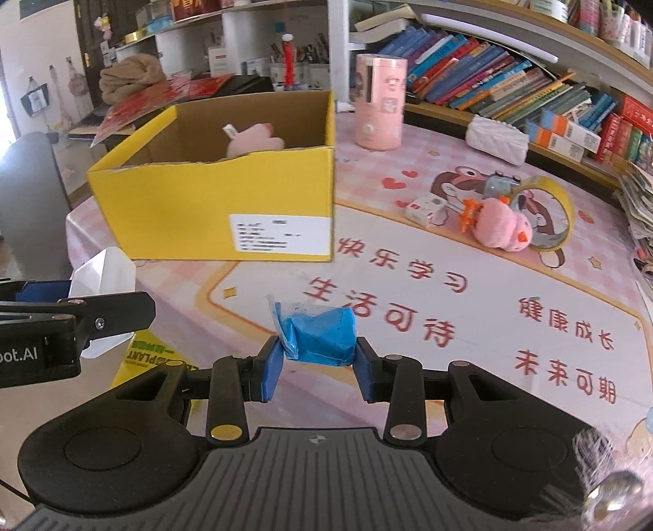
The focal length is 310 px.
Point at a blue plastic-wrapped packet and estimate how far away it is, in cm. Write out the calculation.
Pixel: (323, 335)
Opposite edges: (276, 330), (356, 338)
Size in the image = √((356 − 276)² + (338 − 330)²) = 80 px
Actual size ≈ 3.6 cm
Distance = focal length × actual size / size in the image = 310 × 3.6 / 80 = 13.9 cm
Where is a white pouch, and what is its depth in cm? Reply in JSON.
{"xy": [498, 139], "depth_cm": 44.5}
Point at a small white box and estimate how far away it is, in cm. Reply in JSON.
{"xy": [425, 208], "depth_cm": 32.9}
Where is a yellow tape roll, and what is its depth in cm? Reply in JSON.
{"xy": [551, 213], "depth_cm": 36.2}
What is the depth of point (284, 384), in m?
0.21
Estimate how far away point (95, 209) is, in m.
0.39
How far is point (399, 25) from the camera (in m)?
0.48
